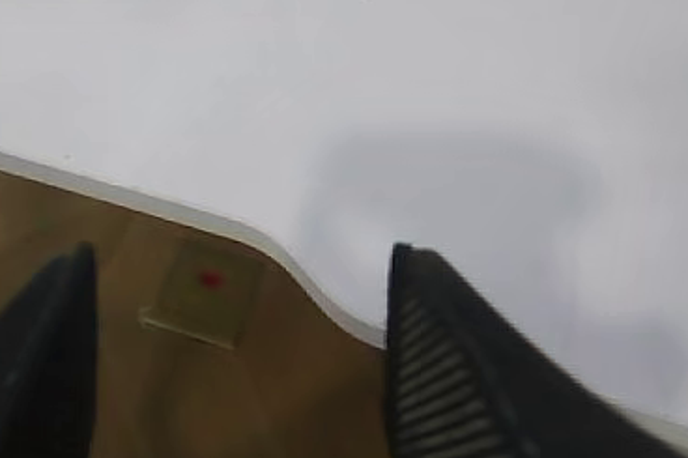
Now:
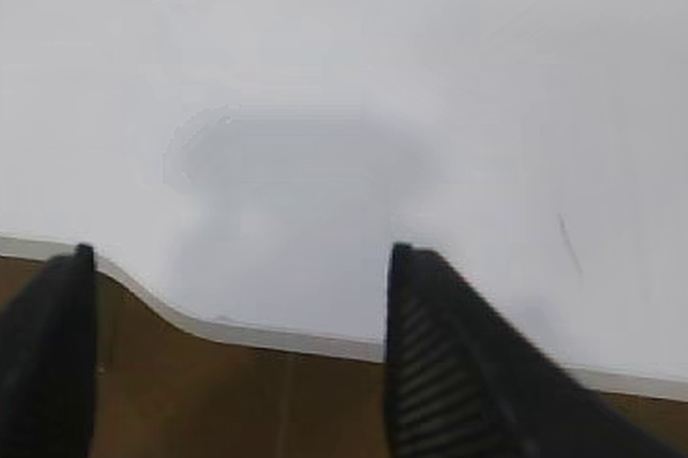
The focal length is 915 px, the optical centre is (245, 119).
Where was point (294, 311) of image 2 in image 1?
hidden
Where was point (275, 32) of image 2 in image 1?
[475, 44]
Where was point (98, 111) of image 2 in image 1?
[285, 97]
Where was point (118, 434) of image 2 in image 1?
[235, 414]
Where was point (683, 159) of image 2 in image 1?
out of view
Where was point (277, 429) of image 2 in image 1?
hidden
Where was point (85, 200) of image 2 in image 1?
[261, 183]
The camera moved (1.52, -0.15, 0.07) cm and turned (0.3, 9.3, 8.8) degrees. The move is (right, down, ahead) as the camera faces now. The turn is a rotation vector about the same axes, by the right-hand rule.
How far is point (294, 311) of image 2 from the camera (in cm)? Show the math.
In image 1: hidden, so can't triangulate
Estimated depth ~ 33.8 cm
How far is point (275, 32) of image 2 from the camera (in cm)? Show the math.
In image 1: (475, 44)
Lens distortion: small
Without the rotation = (475, 44) rotated by (-0.3, -9.3, -8.8) degrees = (309, 28)
Disparity in x = 309 - 275 = 34 px
Pixels from centre = 309 - 245 = 64 px
Depth = (focal length * move right - pixels from centre * move ahead) / disparity = (915 * 1.52 - 64 * 0.07) / 34 = (1390.8 - 4.48) / 34 = 1386.32 / 34 = 40.8 cm
